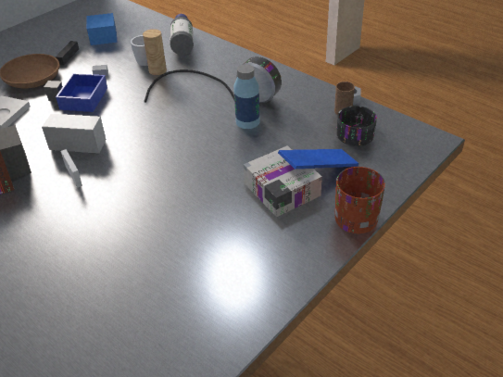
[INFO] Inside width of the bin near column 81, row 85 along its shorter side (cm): 6.1
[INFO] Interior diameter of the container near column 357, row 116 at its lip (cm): 6.5
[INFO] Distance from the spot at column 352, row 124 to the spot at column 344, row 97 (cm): 5.2
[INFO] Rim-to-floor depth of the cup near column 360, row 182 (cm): 6.8
